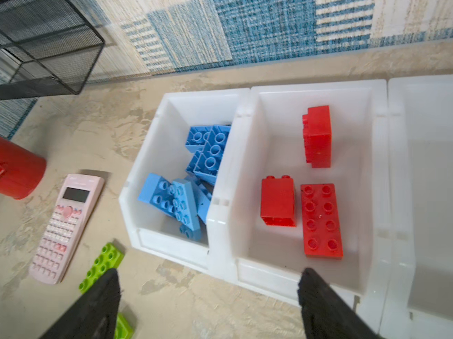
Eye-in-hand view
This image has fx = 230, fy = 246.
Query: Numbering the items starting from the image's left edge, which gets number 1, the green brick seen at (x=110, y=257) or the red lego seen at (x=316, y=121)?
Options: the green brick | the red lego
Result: the green brick
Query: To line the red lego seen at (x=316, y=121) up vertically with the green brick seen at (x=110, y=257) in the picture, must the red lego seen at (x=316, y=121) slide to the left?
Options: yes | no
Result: yes
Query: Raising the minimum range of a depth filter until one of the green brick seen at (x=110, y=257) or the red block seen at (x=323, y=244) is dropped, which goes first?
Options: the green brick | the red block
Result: the red block
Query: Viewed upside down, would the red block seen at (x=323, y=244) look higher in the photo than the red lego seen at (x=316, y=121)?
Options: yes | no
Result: yes
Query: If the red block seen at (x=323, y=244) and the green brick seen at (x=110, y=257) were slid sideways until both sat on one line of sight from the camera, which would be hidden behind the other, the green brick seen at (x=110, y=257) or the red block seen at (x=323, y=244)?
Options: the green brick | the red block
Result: the green brick
